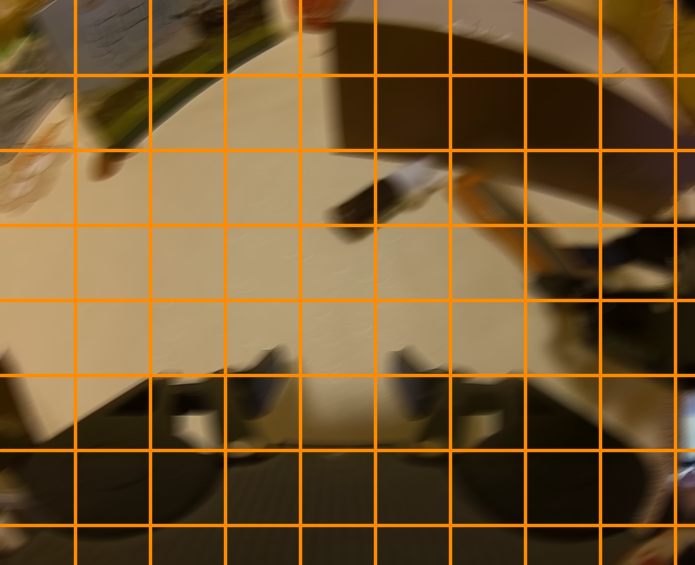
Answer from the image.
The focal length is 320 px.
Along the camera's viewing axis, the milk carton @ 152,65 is 24.6 cm out.
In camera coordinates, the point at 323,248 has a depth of 22.1 cm.
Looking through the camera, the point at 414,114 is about 20.7 cm away.
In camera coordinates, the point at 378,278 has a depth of 21.0 cm.
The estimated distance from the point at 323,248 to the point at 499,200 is 13.3 cm.
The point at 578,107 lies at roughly 15.4 cm from the camera.
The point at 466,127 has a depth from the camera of 20.5 cm.
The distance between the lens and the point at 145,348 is 19.5 cm.
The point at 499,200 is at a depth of 21.2 cm.
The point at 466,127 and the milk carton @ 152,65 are 31.4 cm apart.
